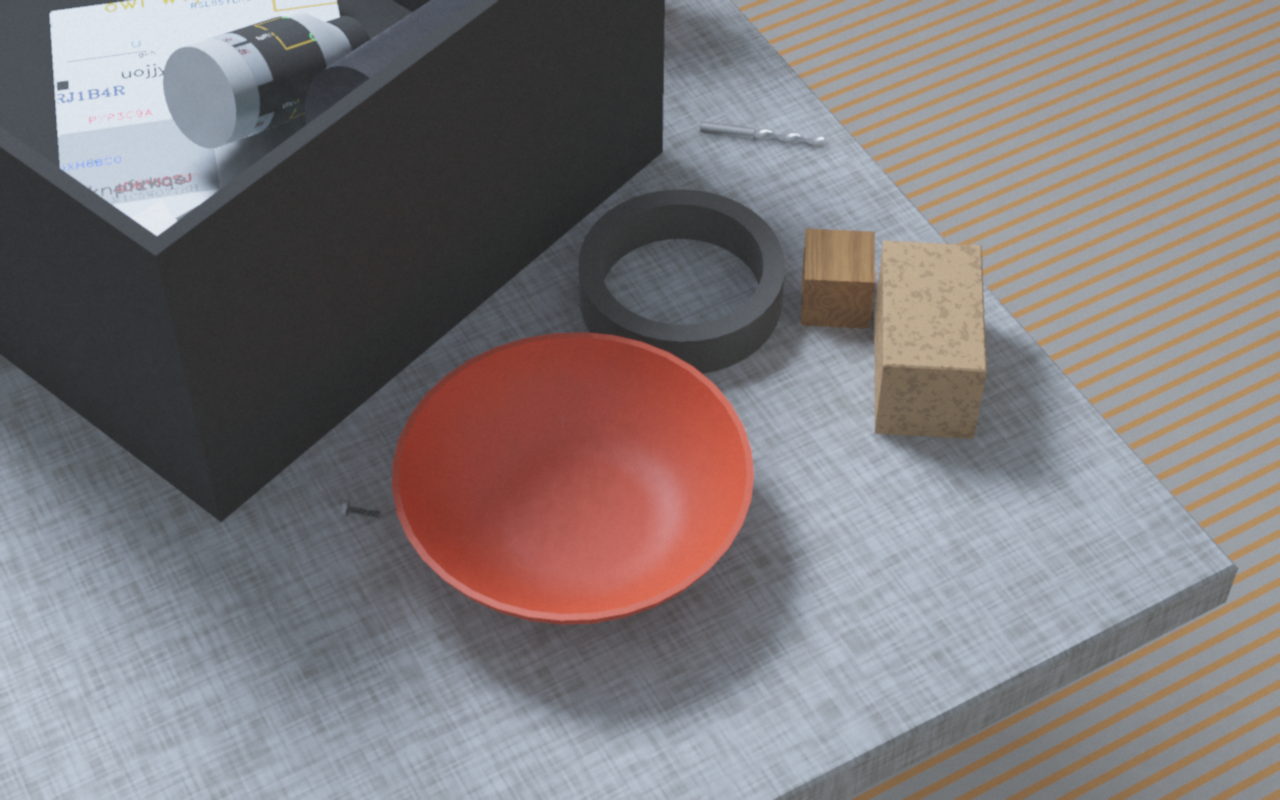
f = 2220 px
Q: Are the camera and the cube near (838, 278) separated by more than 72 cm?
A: yep
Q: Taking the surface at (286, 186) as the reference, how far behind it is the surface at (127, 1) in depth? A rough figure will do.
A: 27 cm
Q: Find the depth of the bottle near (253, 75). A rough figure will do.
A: 102 cm
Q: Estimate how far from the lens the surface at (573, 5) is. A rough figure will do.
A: 97 cm
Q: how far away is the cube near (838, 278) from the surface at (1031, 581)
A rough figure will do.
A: 17 cm
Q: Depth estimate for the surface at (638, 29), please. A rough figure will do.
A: 103 cm
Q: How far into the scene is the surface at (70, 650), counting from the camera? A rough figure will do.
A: 92 cm
